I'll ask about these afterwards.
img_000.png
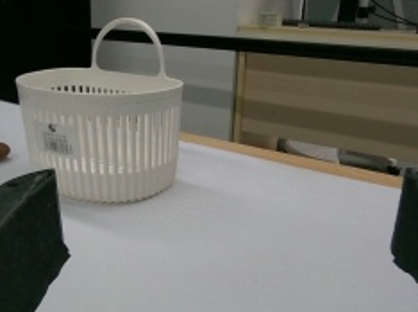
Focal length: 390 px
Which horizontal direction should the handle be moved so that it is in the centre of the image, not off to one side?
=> right
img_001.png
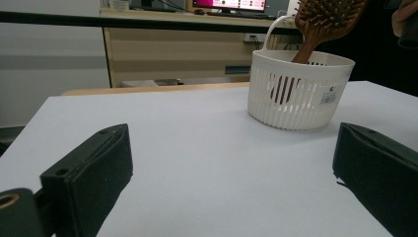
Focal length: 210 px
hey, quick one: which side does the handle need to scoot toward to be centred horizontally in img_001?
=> left
